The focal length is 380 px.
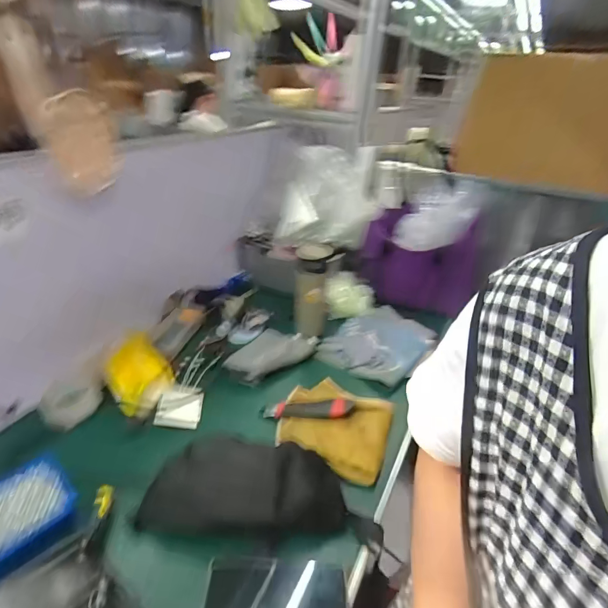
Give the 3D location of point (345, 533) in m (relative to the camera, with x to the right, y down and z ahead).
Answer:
(0.054, 0.304, 0.507)

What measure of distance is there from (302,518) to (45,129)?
70.2 cm

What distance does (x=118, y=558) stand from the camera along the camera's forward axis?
492 mm

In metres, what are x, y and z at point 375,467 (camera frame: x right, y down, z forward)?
(0.109, 0.250, 0.586)

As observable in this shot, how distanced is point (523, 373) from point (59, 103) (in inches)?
27.90

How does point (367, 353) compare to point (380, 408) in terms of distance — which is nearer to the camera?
point (380, 408)

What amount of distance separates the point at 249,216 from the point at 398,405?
684mm

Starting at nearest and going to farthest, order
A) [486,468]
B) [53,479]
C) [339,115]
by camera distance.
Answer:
[486,468], [53,479], [339,115]

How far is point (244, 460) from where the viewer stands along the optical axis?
51.5 centimetres

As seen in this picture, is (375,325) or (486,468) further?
(375,325)

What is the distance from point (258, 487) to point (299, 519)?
6.8 cm

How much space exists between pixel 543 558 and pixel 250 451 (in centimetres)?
40.2

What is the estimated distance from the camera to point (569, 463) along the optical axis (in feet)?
0.605

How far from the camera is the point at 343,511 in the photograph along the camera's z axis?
1.749 feet

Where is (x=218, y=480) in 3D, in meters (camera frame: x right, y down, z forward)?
(-0.106, 0.219, 0.475)

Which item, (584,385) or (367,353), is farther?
(367,353)

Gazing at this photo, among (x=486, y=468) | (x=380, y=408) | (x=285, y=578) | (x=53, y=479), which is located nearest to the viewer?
(x=486, y=468)

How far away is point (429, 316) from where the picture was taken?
99.3cm

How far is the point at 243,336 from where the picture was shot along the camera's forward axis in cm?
89.6

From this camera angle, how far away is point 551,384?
0.658 ft

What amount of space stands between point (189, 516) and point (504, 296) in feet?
1.449

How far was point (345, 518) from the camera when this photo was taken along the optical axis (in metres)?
0.523

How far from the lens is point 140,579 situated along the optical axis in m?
0.484
